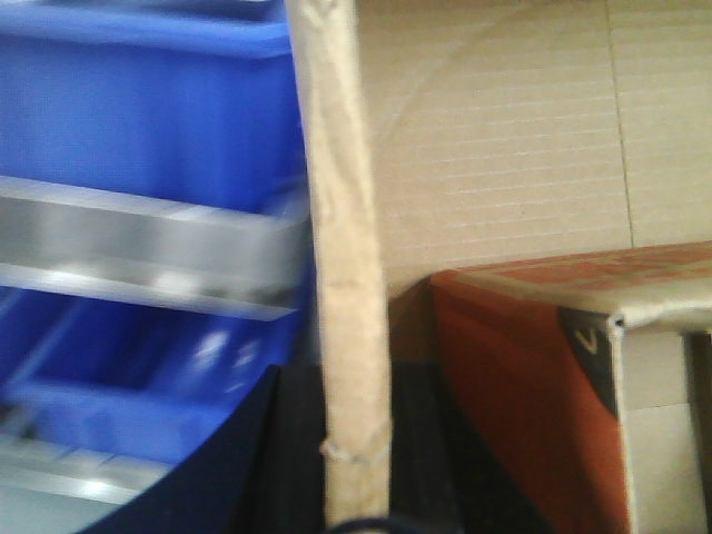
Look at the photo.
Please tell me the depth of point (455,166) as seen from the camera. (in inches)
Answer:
About 10.0 inches
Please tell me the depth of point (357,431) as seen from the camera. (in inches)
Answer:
About 2.9 inches
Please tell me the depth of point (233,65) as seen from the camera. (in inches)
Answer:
About 14.4 inches
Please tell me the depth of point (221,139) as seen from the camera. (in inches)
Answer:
About 16.4 inches
